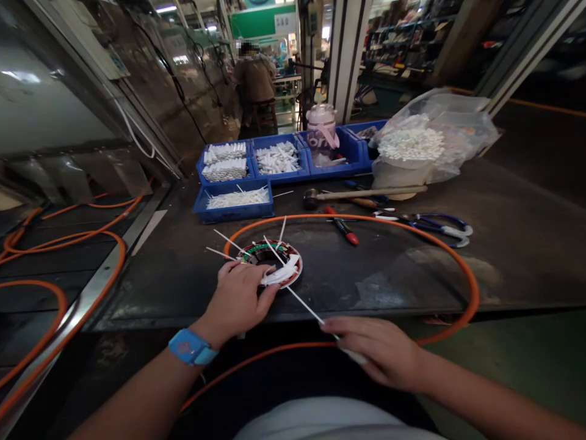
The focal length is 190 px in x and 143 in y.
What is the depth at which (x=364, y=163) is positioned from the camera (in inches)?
21.78

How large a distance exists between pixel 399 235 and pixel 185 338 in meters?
0.429

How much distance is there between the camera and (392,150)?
410mm

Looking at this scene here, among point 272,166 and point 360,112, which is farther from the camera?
point 360,112

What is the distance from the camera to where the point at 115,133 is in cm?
46.3

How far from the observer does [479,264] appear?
1.197ft

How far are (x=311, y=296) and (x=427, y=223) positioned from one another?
12.30 inches

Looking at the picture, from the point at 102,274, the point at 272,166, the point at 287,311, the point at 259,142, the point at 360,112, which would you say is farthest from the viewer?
the point at 360,112

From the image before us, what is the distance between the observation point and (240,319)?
234mm

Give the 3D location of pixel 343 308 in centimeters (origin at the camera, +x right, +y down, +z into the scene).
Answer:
(8.0, 18.8, 31.8)

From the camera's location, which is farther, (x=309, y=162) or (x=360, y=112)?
(x=360, y=112)

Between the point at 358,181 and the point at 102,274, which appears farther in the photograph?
the point at 358,181

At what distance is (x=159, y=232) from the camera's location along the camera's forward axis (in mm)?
482

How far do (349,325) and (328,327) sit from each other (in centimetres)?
2.7

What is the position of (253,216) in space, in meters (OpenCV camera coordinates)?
(-0.102, -0.011, 0.476)

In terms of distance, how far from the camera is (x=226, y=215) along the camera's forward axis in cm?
47.1

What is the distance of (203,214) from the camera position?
1.488 feet

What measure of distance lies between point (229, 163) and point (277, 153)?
164 millimetres

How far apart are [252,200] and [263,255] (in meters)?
0.211

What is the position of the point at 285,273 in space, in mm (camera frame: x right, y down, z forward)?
(-12, 111, 303)

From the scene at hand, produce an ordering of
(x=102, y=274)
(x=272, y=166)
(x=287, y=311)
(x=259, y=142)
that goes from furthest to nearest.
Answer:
(x=259, y=142), (x=272, y=166), (x=102, y=274), (x=287, y=311)

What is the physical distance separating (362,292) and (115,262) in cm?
53.2

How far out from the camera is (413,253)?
392 millimetres
